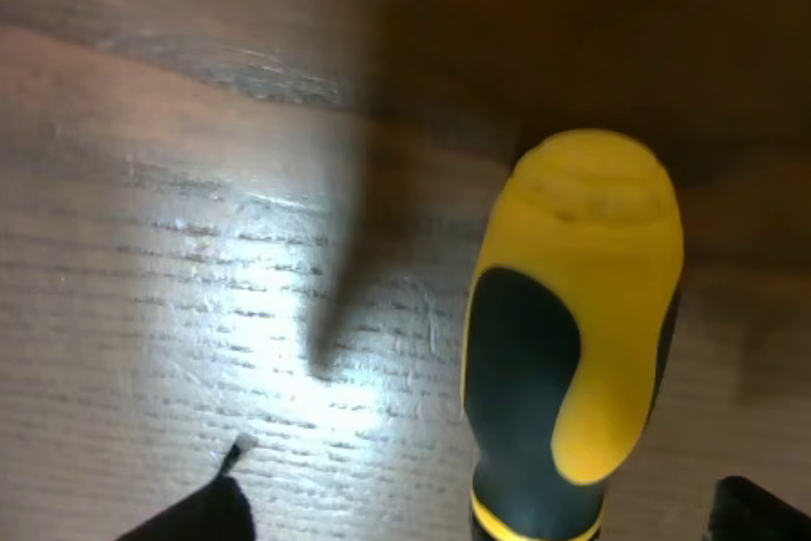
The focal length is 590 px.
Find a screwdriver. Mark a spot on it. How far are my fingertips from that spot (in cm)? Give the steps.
Where the fingertips would meet: pixel (475, 526), depth ≈ 9.5 cm
Screwdriver: pixel (572, 306), depth ≈ 7.2 cm
Ahead = object depth - fingertip depth = 7.2 - 9.5 = -2.3 cm
Right of the fingertips ≈ 1.2 cm
Down from the fingertips ≈ -3.5 cm
Total distance = √(ahead² + right² + down²) = √((-2.3)² + 1.2² + (-3.5)²) = 4.4 cm
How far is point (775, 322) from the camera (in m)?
0.107
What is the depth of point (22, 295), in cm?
10.9
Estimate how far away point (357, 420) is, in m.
0.120
